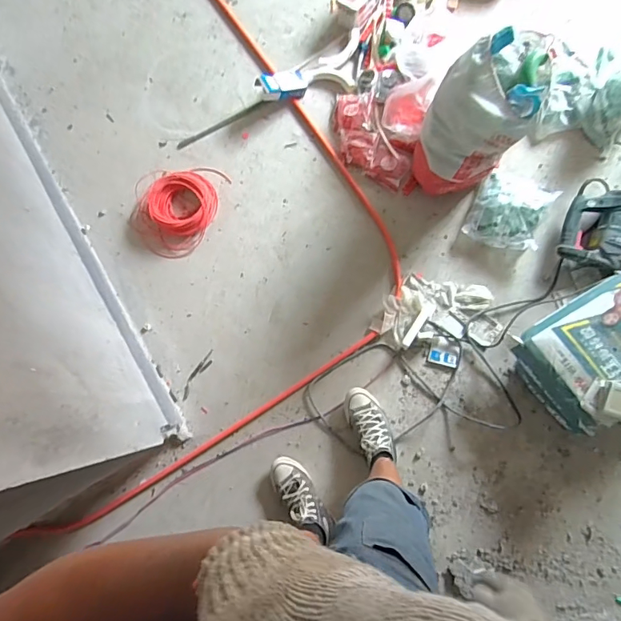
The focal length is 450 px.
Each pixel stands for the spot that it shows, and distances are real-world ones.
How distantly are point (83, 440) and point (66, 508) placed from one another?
662mm

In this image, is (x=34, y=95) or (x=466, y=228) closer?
(x=466, y=228)

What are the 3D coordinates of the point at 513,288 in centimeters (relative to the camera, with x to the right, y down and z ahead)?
(65.4, -7.1, 144.8)

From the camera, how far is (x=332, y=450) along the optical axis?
4.512ft

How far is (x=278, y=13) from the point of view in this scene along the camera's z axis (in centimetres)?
170.5

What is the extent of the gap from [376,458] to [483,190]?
90.9 cm

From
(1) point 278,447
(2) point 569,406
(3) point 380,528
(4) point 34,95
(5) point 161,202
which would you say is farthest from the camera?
(4) point 34,95

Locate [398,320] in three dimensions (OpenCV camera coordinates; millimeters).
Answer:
(279, 32, 1418)

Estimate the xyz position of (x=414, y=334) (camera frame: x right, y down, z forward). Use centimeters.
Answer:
(32.1, 7.6, 139.1)

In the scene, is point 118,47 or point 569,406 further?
point 118,47

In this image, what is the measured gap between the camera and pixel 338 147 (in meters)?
1.56

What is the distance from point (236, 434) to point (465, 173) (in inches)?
41.92

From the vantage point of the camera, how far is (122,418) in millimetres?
1076

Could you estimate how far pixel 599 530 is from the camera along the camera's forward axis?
4.257 ft

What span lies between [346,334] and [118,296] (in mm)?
779

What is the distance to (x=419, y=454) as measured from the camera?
135.2cm

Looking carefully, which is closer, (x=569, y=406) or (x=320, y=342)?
(x=569, y=406)

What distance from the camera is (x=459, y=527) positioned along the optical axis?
1.31 metres

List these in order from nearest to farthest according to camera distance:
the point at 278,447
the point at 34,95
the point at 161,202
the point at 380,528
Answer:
the point at 380,528 < the point at 278,447 < the point at 161,202 < the point at 34,95

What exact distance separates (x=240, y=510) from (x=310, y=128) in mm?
1291

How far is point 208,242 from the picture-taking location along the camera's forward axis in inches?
60.52

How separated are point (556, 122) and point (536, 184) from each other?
233 millimetres

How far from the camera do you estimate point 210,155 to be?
63.03 inches
